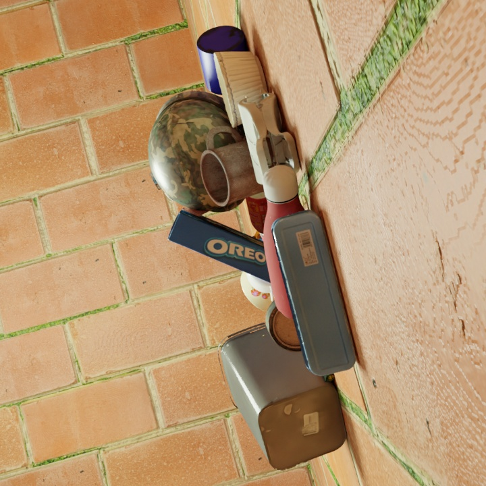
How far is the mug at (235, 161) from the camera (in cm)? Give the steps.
Edges: (212, 127), (239, 201)
Real size parallel to the image plane ~ 12.3 cm
Apparent size = sqrt((239 - 212)**2 + (201 - 127)**2) = 79 px
Focal length ~ 620 px
Distance from the camera = focal length * real size / apparent size = 620 * 12.3 / 79 = 96.5 cm
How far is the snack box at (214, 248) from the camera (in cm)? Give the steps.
Edges: (173, 223), (266, 263)
Real size parallel to the image plane ~ 18.8 cm
Apparent size = sqrt((266 - 173)**2 + (263 - 223)**2) = 101 px
Distance from the camera = focal length * real size / apparent size = 620 * 18.8 / 101 = 115.4 cm
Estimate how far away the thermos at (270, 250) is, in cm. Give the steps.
Edges: (287, 165), (283, 315)
Real size parallel to the image plane ~ 20.4 cm
Apparent size = sqrt((287 - 283)**2 + (315 - 165)**2) = 150 px
Distance from the camera = focal length * real size / apparent size = 620 * 20.4 / 150 = 84.3 cm
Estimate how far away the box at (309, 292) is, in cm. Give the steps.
Edges: (293, 214), (333, 374)
Real size parallel to the image plane ~ 20.8 cm
Apparent size = sqrt((333 - 293)**2 + (374 - 214)**2) = 165 px
Distance from the camera = focal length * real size / apparent size = 620 * 20.8 / 165 = 78.2 cm
